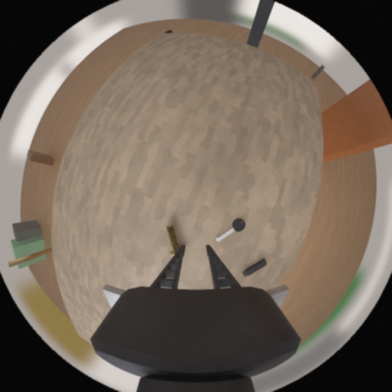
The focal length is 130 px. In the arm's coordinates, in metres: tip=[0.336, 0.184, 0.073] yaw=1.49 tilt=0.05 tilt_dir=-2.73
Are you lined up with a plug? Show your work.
Plug: pixel (255, 267)
Spot straight below the gripper: (196, 235)
Gap right in the picture ≈ 0.107 m
Gap up in the picture ≈ -0.067 m
Picture right, in the arm's axes = (cos(yaw), sin(yaw)) = (cos(1.49), sin(1.49)) = (0.081, 0.997)
Picture up, in the arm's axes = (-sin(yaw), cos(yaw)) = (-0.997, 0.081)
Move = gap right × picture right + gap up × picture up = 0.107 × (0.081, 0.997) + (-0.067) × (-0.997, 0.081) = (0.075, 0.101) m
Goal = tip + move = (0.336, 0.184) + (0.075, 0.101) = (0.411, 0.285) m
Distance to move = √(0.075² + 0.101²) = 0.126 m
Lined up (within 0.02 m)? 0.126 ≥ 0.02, so no
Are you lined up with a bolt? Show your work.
Bolt: pixel (172, 239)
Spot straight below the gripper: (196, 235)
Gap right in the picture ≈ -0.037 m
Gap up in the picture ≈ -0.003 m
Picture right, in the arm's axes = (cos(yaw), sin(yaw)) = (cos(1.49), sin(1.49)) = (0.081, 0.997)
Picture up, in the arm's axes = (-sin(yaw), cos(yaw)) = (-0.997, 0.081)
Move = gap right × picture right + gap up × picture up = -0.037 × (0.081, 0.997) + (-0.003) × (-0.997, 0.081) = (0.000, -0.037) m
Goal = tip + move = (0.336, 0.184) + (0.000, -0.037) = (0.336, 0.147) m
Distance to move = √(0.000² + (-0.037)²) = 0.037 m
Lined up (within 0.02 m)? 0.037 ≥ 0.02, so no
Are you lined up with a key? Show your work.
Key: pixel (235, 227)
Spot straight below the gripper: (196, 235)
Gap right in the picture ≈ 0.064 m
Gap up in the picture ≈ 0.012 m
Picture right, in the arm's axes = (cos(yaw), sin(yaw)) = (cos(1.49), sin(1.49)) = (0.081, 0.997)
Picture up, in the arm's axes = (-sin(yaw), cos(yaw)) = (-0.997, 0.081)
Move = gap right × picture right + gap up × picture up = 0.064 × (0.081, 0.997) + 0.012 × (-0.997, 0.081) = (-0.007, 0.065) m
Goal = tip + move = (0.336, 0.184) + (-0.007, 0.065) = (0.329, 0.249) m
Distance to move = √((-0.007)² + 0.065²) = 0.065 m
Lined up (within 0.02 m)? 0.065 ≥ 0.02, so no
